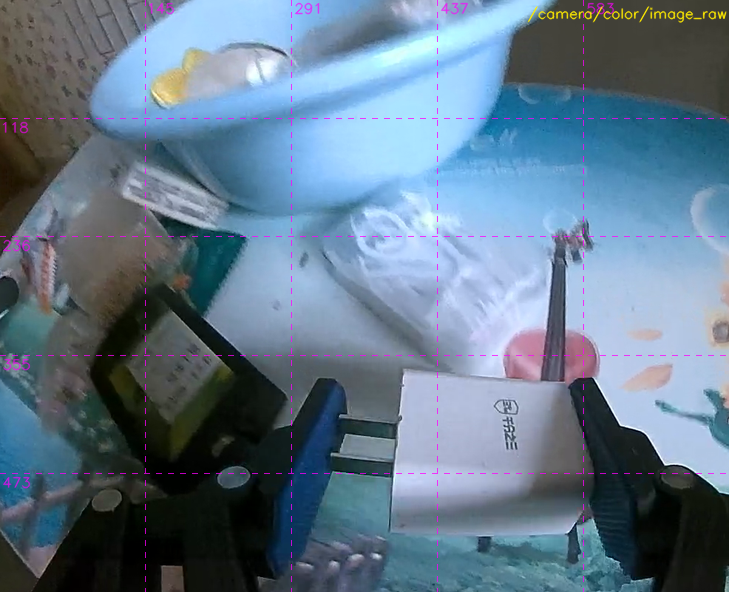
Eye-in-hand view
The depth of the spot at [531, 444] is 0.090 metres.
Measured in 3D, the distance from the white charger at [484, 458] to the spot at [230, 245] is 0.172 metres.
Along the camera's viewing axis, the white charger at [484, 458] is 0.089 metres out.
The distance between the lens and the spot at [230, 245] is 0.222 metres.
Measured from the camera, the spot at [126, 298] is 0.206 metres away.
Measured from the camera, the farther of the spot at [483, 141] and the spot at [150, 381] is the spot at [483, 141].
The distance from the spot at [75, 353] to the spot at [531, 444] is 0.213 metres.
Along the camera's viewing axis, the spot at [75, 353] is 0.196 metres out.
